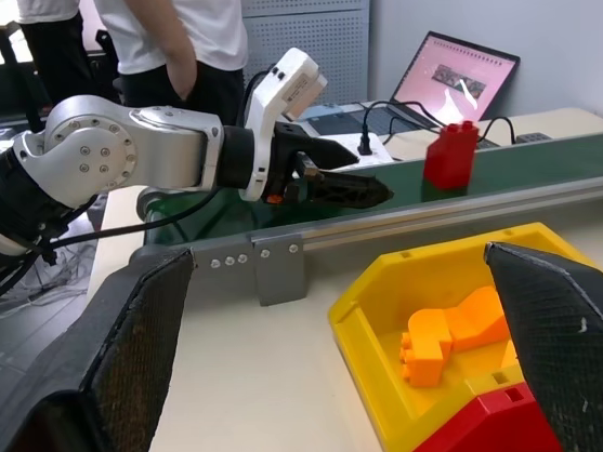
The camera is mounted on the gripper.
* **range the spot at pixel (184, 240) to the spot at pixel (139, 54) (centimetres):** 79.9
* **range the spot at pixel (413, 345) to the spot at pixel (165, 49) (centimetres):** 88.5
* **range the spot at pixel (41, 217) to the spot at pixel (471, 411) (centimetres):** 28.8
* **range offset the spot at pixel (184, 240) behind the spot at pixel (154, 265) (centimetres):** 25.6
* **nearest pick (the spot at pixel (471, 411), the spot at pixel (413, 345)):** spot at pixel (471, 411)
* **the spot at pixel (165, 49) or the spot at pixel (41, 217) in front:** spot at pixel (41, 217)
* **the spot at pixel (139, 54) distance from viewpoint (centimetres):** 96.8
